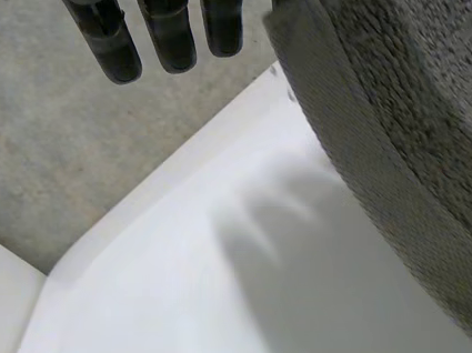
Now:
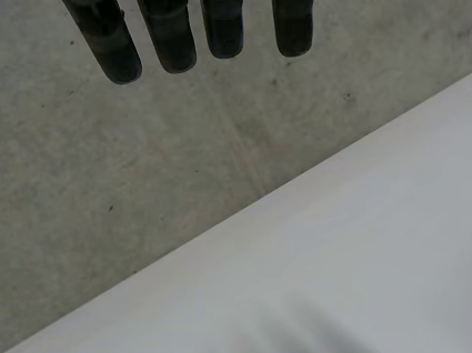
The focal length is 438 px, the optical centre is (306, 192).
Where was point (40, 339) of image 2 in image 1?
[174, 162]
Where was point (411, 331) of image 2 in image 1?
out of view
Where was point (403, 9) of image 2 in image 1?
out of view
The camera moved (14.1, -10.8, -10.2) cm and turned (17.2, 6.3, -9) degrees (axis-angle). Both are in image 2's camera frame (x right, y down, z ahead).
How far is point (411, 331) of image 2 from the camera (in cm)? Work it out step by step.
Same point in image 1: out of view, so can't triangulate
Depth by eye ≈ 28.1 cm
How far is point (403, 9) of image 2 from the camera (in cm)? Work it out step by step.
Same point in image 1: out of view, so can't triangulate
Depth by eye ≈ 78.1 cm
